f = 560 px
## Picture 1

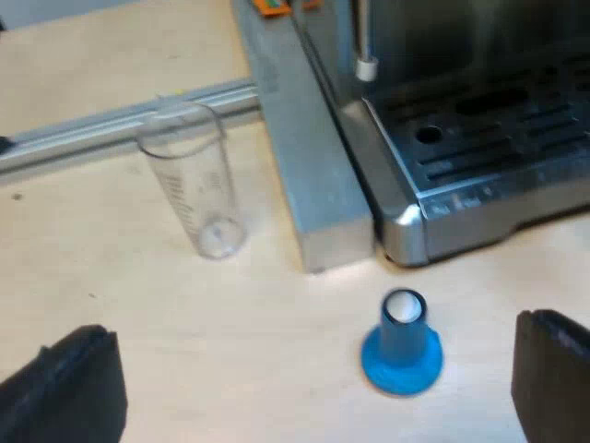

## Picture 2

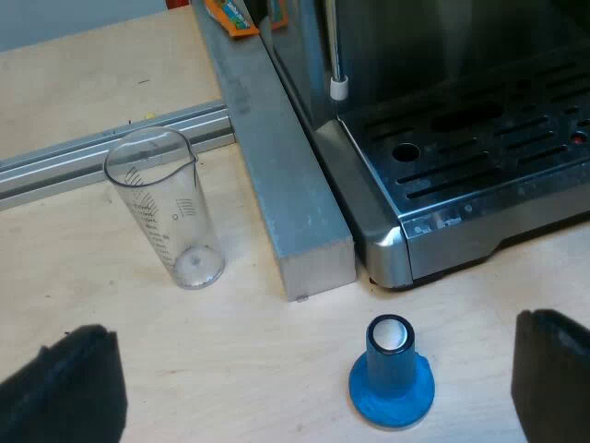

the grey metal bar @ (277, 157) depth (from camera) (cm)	41.4
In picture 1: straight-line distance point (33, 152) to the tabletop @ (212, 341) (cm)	25.3
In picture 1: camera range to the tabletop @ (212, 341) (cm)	37.8
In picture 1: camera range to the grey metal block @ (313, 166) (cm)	40.2
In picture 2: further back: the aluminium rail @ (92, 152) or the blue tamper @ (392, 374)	aluminium rail
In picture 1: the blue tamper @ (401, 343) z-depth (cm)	30.9
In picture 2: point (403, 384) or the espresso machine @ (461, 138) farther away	espresso machine @ (461, 138)
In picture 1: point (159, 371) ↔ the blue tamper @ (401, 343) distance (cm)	16.3
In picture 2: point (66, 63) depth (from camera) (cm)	63.2
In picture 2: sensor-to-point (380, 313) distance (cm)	37.6
